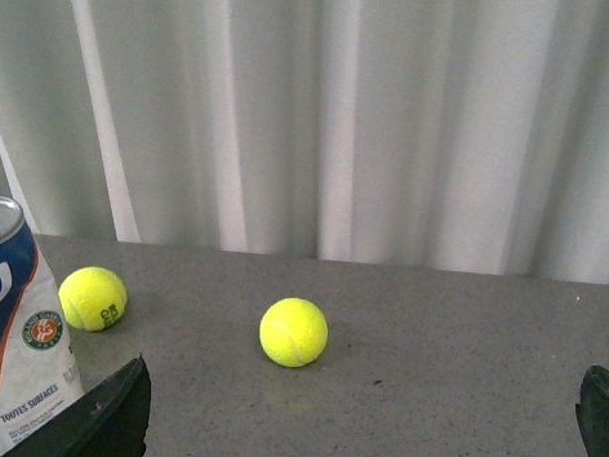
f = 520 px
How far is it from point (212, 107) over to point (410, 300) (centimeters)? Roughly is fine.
roughly 34 cm

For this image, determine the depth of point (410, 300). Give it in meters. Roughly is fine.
0.63 m or so.

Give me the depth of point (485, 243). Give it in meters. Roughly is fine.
Close to 0.68 m.

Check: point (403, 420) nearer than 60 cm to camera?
Yes.

